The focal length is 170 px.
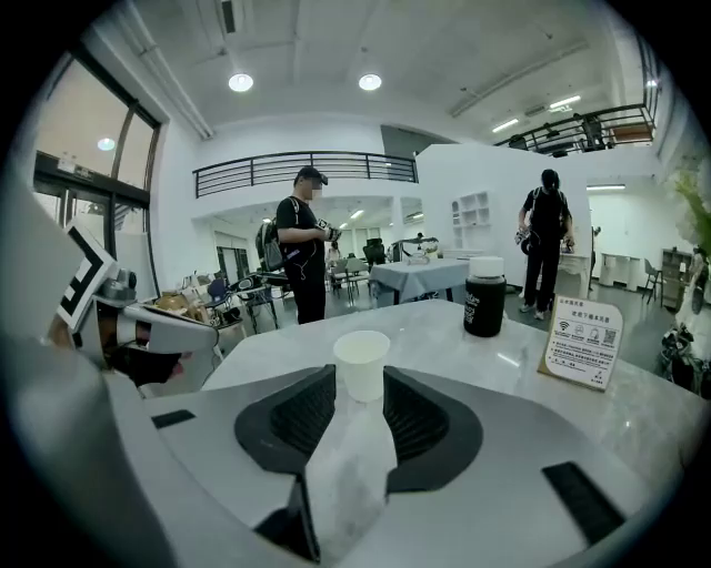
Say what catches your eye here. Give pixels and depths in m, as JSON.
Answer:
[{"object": "white cup", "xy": [361, 364], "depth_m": 0.169}]

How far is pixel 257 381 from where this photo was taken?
0.229 meters

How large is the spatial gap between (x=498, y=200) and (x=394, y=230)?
2.579 meters

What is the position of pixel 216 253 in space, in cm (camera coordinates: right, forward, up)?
(-389.5, 368.9, 90.8)

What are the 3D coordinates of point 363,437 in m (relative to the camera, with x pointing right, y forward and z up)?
(0.004, 0.142, -0.160)

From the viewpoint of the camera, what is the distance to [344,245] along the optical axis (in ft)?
18.501

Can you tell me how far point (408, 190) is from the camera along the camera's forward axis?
4171 millimetres

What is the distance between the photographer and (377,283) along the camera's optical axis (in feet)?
5.519

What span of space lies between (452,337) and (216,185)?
4.995 m

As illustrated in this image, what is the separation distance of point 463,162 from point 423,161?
1.376 meters

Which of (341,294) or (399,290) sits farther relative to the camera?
(341,294)

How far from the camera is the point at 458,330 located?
0.332m

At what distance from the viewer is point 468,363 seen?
0.751ft

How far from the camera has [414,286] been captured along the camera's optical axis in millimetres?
1080

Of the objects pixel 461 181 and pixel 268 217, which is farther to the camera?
pixel 268 217

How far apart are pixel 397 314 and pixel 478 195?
11.750ft

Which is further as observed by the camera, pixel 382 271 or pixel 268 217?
pixel 268 217

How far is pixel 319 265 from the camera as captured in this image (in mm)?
1179
